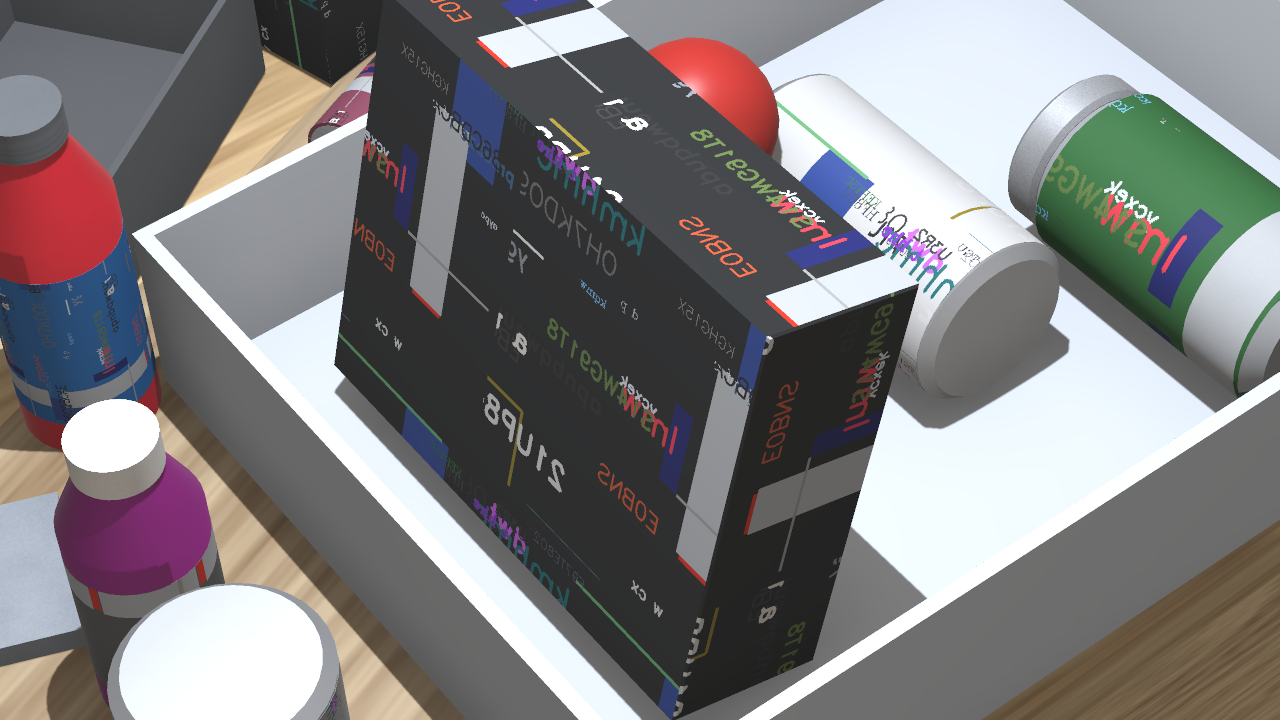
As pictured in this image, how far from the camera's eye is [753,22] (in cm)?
116.7

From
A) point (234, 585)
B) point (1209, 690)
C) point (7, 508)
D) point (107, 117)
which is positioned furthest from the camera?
point (1209, 690)

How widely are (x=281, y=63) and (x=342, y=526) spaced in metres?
0.284

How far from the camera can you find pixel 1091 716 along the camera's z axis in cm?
188.1

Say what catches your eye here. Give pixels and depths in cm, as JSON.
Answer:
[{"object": "bottle", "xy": [64, 270], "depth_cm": 99.8}, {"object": "jar", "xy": [1159, 223], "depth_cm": 103.5}]

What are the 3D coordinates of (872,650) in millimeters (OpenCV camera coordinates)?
(70, 88, 896)

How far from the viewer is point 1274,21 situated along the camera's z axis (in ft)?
3.612

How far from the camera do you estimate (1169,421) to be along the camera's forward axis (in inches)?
41.32

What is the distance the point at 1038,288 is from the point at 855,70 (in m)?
0.178

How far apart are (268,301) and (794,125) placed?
7.99 inches

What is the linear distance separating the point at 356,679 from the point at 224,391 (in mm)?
115

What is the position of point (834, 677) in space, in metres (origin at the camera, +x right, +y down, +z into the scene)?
(0.058, 0.095, 0.889)

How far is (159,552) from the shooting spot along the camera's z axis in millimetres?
919

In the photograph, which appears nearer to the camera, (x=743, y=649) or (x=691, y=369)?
(x=691, y=369)

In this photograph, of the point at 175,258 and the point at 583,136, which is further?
the point at 175,258

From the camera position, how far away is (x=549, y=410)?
37.69 inches

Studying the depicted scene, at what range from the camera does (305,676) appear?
838mm

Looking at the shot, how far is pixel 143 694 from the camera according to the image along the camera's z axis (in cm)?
83.6
